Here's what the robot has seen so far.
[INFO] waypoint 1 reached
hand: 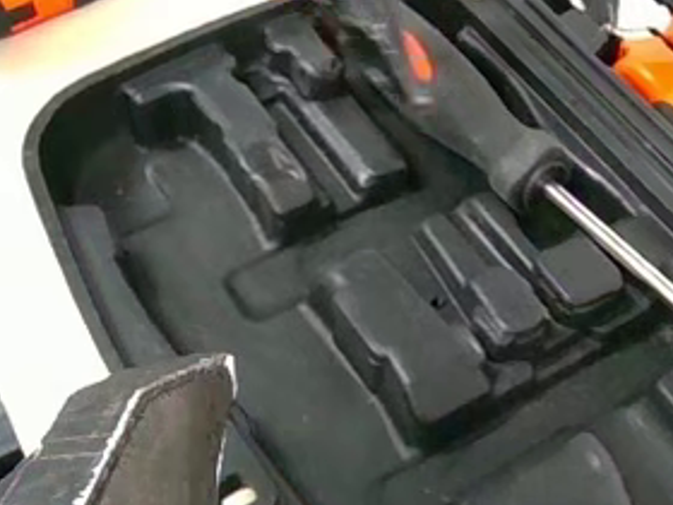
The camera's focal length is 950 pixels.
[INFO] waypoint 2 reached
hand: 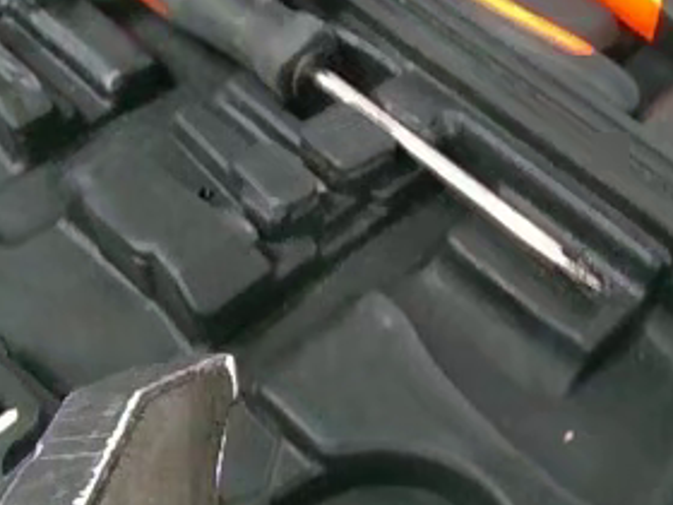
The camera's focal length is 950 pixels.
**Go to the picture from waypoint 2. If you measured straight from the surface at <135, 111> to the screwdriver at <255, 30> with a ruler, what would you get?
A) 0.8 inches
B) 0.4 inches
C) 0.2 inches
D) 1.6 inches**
D) 1.6 inches

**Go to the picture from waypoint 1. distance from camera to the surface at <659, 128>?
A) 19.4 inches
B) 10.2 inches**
B) 10.2 inches

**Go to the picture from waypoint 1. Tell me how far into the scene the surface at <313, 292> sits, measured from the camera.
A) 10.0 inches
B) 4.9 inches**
A) 10.0 inches

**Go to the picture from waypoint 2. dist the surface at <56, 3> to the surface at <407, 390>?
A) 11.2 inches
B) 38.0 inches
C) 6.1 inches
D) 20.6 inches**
C) 6.1 inches

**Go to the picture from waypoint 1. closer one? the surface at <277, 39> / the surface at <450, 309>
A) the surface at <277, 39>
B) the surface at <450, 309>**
B) the surface at <450, 309>

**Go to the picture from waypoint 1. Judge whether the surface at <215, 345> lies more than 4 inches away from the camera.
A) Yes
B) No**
A) Yes

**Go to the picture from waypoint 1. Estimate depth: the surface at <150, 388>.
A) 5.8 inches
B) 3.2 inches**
B) 3.2 inches

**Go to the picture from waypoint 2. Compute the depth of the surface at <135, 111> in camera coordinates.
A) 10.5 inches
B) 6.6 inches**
A) 10.5 inches

